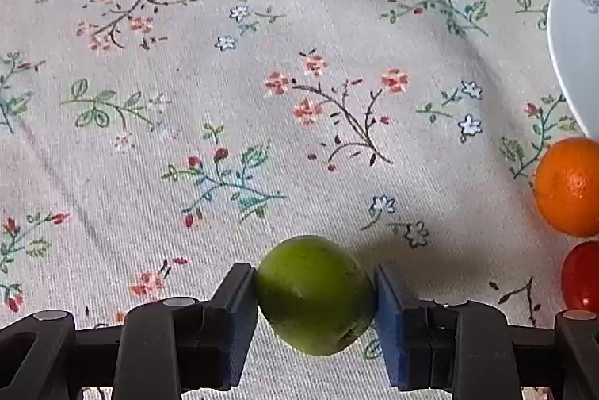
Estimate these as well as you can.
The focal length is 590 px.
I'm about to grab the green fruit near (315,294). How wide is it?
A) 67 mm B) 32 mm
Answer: B)
